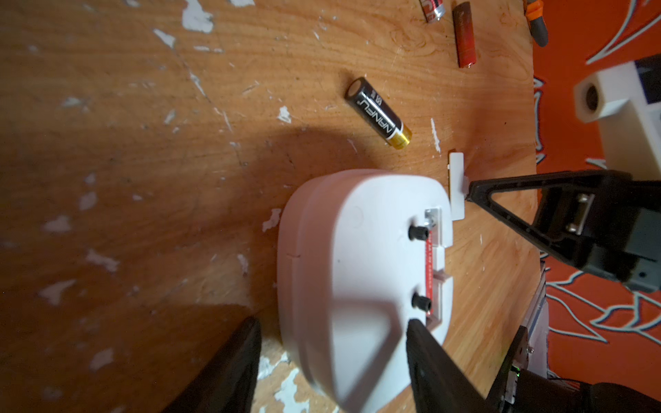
Which side edge of the image does the black-and-gold AA battery located at (361, 95) fail to be nearer to than the red battery located at (464, 38), right or left?
right

If the image is turned a quarter turn counterclockwise, does the black-and-gold AA battery located at (361, 95) end up higher or lower than the red battery located at (464, 38)?
lower

